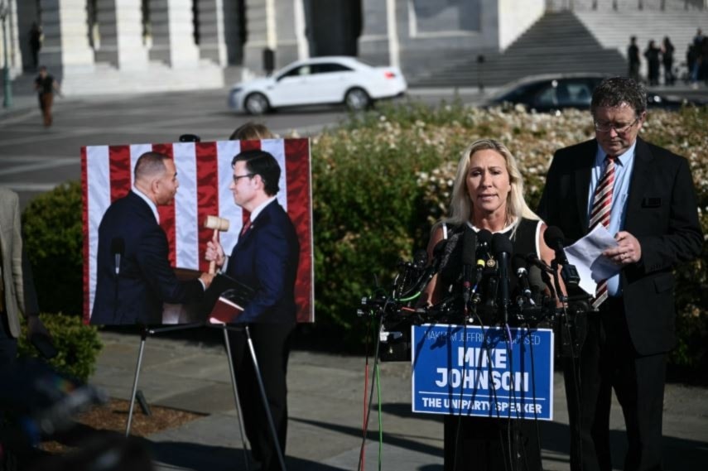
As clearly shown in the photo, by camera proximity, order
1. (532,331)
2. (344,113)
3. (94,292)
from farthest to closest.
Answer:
(344,113) → (94,292) → (532,331)

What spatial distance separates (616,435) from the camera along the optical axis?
14180 mm

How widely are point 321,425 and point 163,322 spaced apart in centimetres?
273

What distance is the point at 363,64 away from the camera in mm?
72187

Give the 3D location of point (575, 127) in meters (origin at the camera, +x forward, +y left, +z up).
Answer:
(25.09, -2.48, 1.20)

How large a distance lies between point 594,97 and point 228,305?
333cm

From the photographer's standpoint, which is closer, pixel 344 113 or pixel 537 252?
pixel 537 252

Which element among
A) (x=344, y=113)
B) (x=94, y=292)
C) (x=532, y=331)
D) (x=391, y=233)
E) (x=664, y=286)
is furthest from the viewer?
(x=344, y=113)

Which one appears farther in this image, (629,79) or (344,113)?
(344,113)

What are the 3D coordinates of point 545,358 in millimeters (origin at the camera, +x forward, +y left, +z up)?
(8633, -736, -472)

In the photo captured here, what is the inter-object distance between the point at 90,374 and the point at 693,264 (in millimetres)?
4623

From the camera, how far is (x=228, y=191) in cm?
1300

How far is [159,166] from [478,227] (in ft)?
11.7

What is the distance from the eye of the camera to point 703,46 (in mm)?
76687

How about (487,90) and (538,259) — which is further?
(487,90)

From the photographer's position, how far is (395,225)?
61.2 ft

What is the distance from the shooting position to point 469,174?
991 cm

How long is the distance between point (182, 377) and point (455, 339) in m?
9.77

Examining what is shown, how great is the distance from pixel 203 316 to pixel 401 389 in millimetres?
4344

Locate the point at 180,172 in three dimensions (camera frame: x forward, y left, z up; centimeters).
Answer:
(1305, 101, 37)

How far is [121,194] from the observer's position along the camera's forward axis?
43.1 feet

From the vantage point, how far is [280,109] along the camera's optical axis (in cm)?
7487

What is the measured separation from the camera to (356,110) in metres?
38.2
